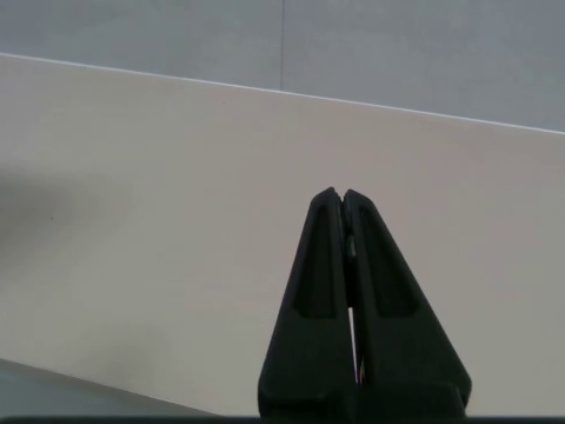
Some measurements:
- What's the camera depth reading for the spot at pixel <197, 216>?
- The spot at pixel <197, 216> is at a depth of 43.7 centimeters.
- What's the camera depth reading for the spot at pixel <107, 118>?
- The spot at pixel <107, 118> is at a depth of 59.5 centimeters.
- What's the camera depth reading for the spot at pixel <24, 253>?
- The spot at pixel <24, 253> is at a depth of 40.2 centimeters.
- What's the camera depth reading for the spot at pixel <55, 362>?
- The spot at pixel <55, 362> is at a depth of 31.9 centimeters.
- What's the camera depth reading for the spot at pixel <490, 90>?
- The spot at pixel <490, 90> is at a depth of 65.4 centimeters.
